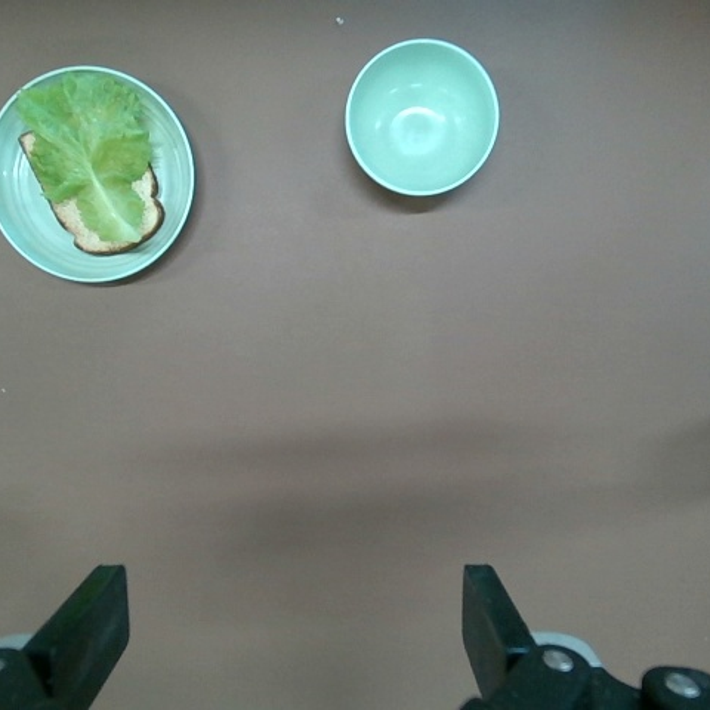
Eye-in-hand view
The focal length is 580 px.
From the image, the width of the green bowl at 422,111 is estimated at 13.7cm.
